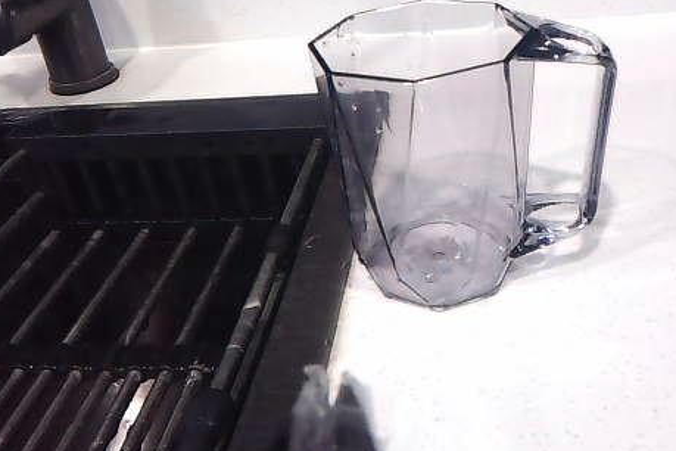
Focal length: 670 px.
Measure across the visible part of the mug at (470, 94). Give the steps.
Actual size ≈ 10.6 cm
Edges: (448, 1), (510, 260)
Size in pixels = √((510 - 448)² + (260 - 1)²) = 266 px
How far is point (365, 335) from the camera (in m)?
0.252
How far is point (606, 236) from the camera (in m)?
0.289
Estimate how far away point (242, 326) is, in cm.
26.5
